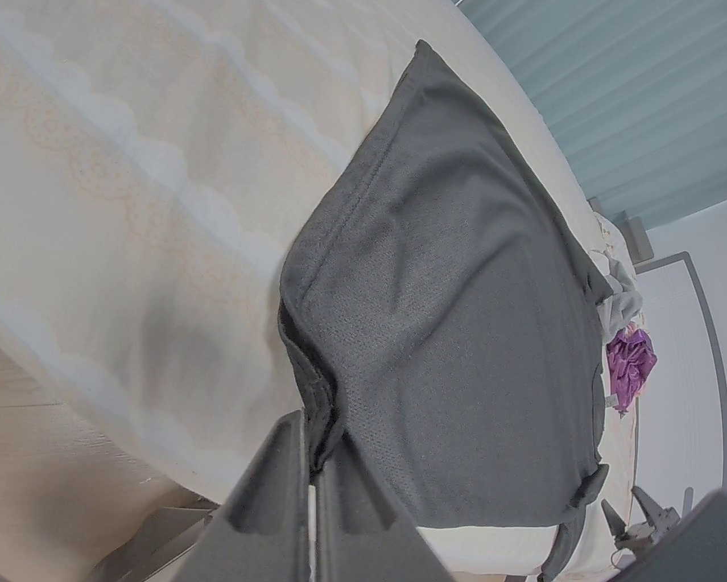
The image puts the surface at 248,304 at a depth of 10 cm.
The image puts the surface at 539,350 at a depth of 26 cm.
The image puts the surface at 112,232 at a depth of 7 cm.
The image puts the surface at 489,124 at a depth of 32 cm.
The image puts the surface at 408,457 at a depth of 13 cm.
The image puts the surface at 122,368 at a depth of 7 cm.
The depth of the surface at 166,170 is 9 cm.
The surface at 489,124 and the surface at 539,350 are 26 cm apart.
